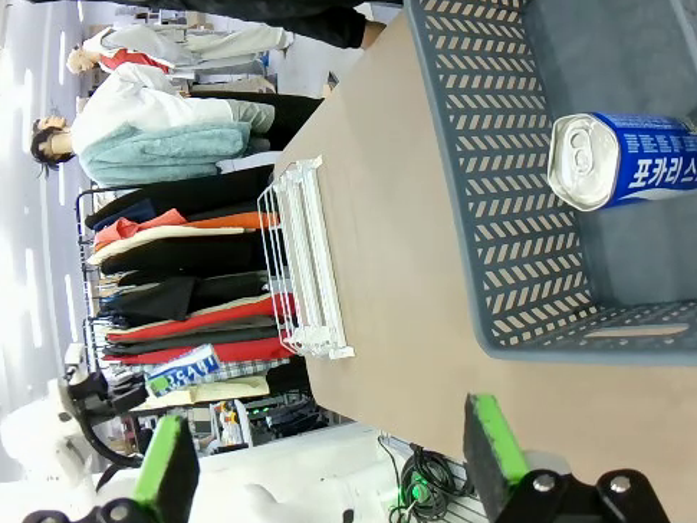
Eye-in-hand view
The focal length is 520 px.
1. Pixel (6, 111) — depth?
about 3463 mm
2. Can you tell how far pixel (173, 200) is from the camera?
about 1596 mm
3. depth of pixel (479, 15)
about 409 mm
